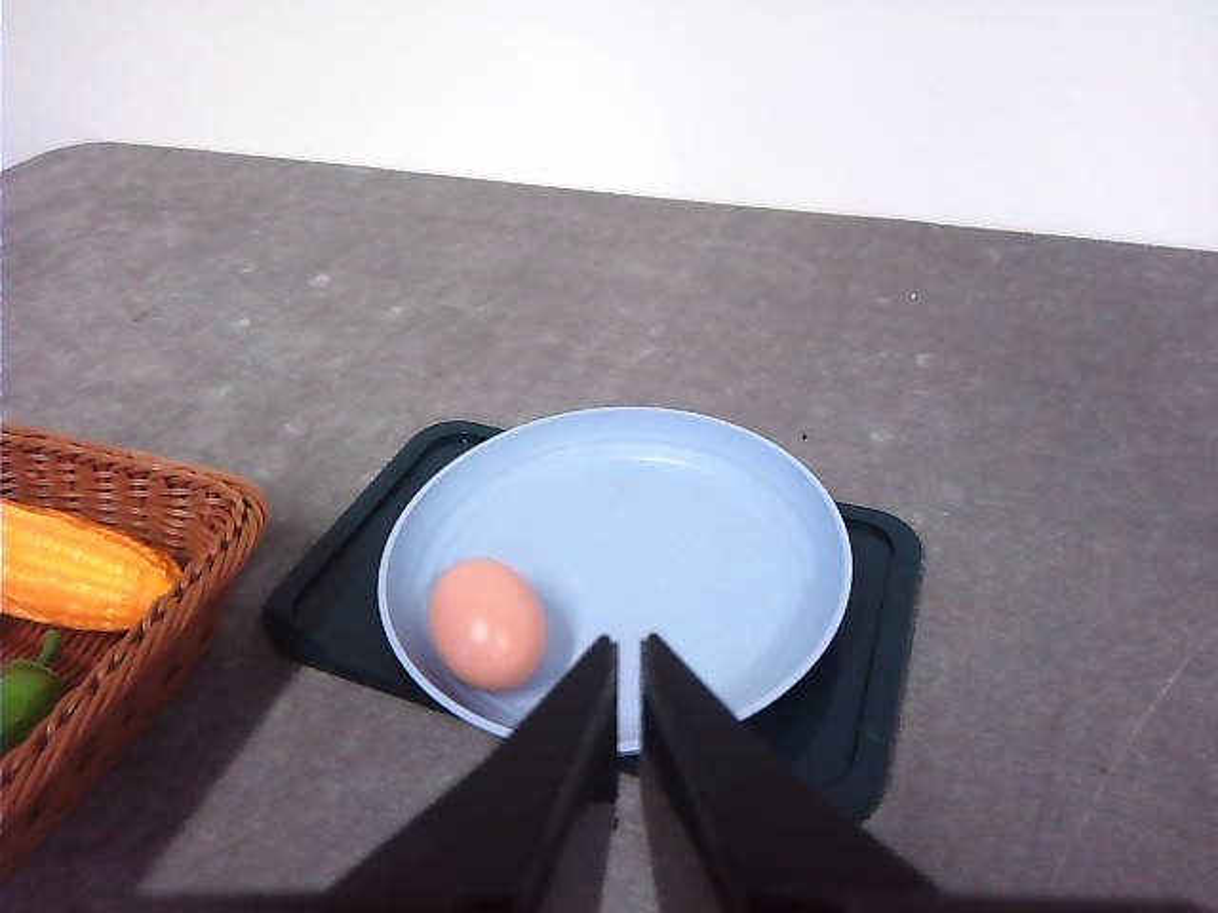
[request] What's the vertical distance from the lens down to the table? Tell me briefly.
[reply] It's 0.296 metres up.
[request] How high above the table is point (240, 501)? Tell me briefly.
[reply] It's 0.063 metres up.
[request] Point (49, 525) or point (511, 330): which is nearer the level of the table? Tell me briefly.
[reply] Point (511, 330) is lower.
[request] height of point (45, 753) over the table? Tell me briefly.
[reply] Its height is 0.063 metres.
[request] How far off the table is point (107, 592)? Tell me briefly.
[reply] Its height is 0.043 metres.
